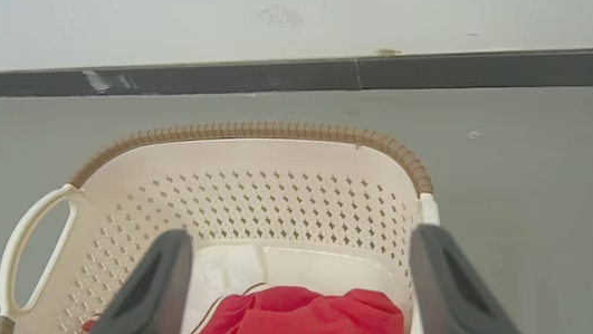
### How far is pixel (58,16) from me, looking through this camera, in mm? Return JSON.
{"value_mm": 623}

### If I'm looking through this camera, how far away is pixel (92,296), in mm? Return JSON.
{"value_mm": 436}

### How far from pixel (92,296) is pixel (58,16), in mm? Return JSON.
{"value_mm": 347}

### depth from camera for pixel (373,304)
In mm, please. Return JSON.
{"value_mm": 410}

### Next, the distance between pixel (89,249) and pixel (276,141). In mm, please. Return JSON.
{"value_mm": 177}

### How much distance separates the camera from pixel (89,249), in mm? Return JSON.
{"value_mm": 437}

### Can you tell me whether pixel (276,141) or pixel (285,223) is closer to the camera? Return JSON.
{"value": "pixel (276,141)"}

